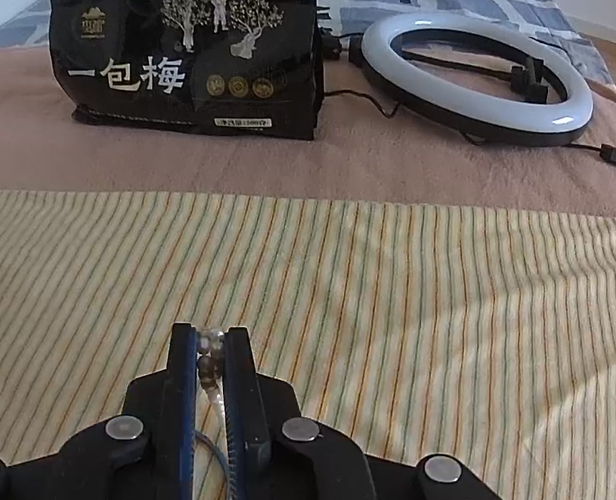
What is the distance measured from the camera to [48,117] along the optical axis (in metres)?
0.400

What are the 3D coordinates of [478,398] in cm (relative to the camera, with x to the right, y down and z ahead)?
(9.7, 8.1, 23.5)

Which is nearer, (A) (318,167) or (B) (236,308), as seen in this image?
(B) (236,308)

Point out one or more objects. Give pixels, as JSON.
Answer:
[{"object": "pearl necklace", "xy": [210, 359]}, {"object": "white ring light", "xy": [472, 80]}]

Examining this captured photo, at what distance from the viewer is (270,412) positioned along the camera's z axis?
84mm

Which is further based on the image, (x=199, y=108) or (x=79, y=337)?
(x=199, y=108)

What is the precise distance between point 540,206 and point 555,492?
21.0 cm

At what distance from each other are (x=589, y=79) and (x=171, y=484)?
0.609 meters

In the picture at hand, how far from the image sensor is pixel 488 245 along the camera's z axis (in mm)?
302

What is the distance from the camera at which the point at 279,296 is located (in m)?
0.274

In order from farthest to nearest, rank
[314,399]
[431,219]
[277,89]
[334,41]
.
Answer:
[334,41] > [277,89] > [431,219] > [314,399]

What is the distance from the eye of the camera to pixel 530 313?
26.5 centimetres

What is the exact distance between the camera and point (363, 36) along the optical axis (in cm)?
45.3

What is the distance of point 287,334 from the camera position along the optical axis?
257 mm

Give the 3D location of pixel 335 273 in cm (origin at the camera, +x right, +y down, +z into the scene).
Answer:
(1.7, 1.4, 28.5)

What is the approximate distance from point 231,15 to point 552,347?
1.048ft

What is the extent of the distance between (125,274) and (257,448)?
0.768ft

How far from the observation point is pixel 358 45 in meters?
0.443
